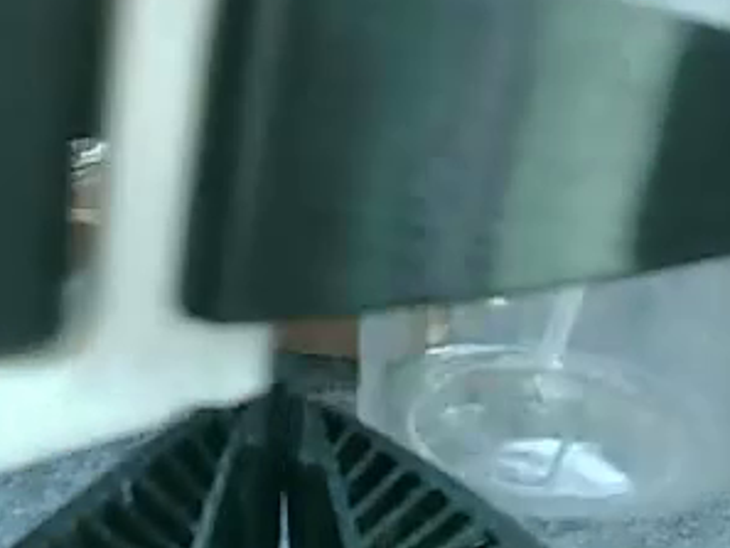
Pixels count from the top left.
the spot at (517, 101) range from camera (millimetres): 69
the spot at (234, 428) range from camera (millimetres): 126
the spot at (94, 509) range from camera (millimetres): 105
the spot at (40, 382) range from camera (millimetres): 71
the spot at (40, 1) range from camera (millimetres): 63
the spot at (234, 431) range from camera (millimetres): 125
